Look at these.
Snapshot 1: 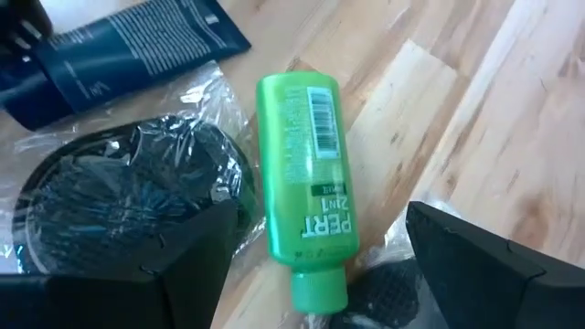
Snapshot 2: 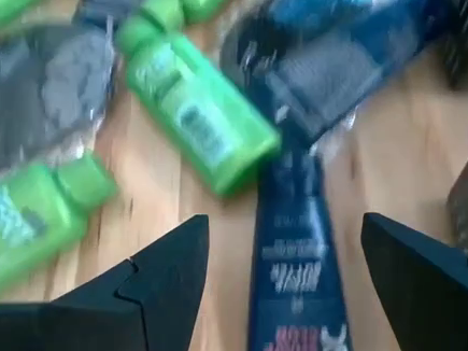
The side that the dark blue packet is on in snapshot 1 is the left.
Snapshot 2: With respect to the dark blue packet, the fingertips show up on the left side of the frame.
